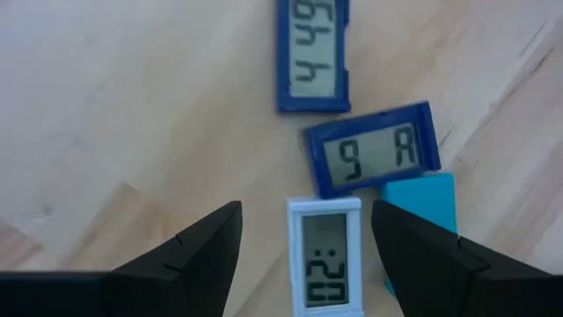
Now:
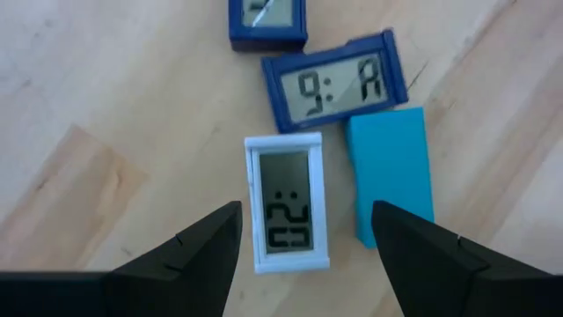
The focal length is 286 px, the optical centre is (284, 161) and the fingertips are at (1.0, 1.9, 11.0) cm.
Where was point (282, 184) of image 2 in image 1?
[322, 243]
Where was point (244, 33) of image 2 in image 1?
[290, 103]
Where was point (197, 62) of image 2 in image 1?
[242, 124]
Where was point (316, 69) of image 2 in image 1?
[356, 137]
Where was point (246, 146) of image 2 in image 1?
[290, 210]
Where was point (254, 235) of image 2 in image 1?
[295, 289]
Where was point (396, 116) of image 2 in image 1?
[428, 182]
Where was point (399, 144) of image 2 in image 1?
[431, 207]
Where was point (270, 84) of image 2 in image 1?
[313, 151]
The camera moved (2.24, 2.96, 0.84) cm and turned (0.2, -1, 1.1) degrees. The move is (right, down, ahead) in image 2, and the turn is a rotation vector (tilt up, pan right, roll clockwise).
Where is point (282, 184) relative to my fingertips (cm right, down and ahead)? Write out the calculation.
In image 1: (322, 243)
Lens distortion: small
With the camera's turn undone = (322, 243) rotated by (-0.2, 1, -1.1) degrees = (329, 243)
Shift in y = 243 - 184 = 59 px
Pixels from centre = 243 - 161 = 82 px
Depth = (focal length * move down - pixels from centre * move ahead) / shift = (286 * 2.96 - 82 * 0.84) / 59 = (846.56 - 68.88) / 59 = 777.68 / 59 = 13.2 cm
Right of the camera = (x - centre x) * depth / focal length = (282 - 284) * 13.2 / 286 = -0.1 cm
Down from the camera = (y - centre y) * depth / focal length = (184 - 161) * 13.2 / 286 = 1.1 cm
Offset = (right, down, depth) - fingertips = (-0.1, 1.1, 13.2) - (1.0, 1.9, 11.0) = (-1.1, -0.8, 2.2) cm
Between the fingers? no
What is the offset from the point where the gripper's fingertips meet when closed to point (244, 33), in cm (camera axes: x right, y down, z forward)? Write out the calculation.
In image 1: (290, 103)
Lens distortion: small
With the camera's turn undone = (290, 103) rotated by (-0.2, 1, -1.1) degrees = (294, 104)
Shift in y = 104 - 33 = 71 px
Pixels from centre = 104 - 161 = -57 px
Depth = (focal length * move down - pixels from centre * move ahead) / shift = (286 * 2.96 - (-57) * 0.84) / 71 = (846.56 - (-47.88)) / 71 = 894.44 / 71 = 12.6 cm
Right of the camera = (x - centre x) * depth / focal length = (244 - 284) * 12.6 / 286 = -1.8 cm
Down from the camera = (y - centre y) * depth / focal length = (33 - 161) * 12.6 / 286 = -5.6 cm
Offset = (right, down, depth) - fingertips = (-1.8, -5.6, 12.6) - (1.0, 1.9, 11.0) = (-2.8, -7.5, 1.6) cm
Between the fingers? no
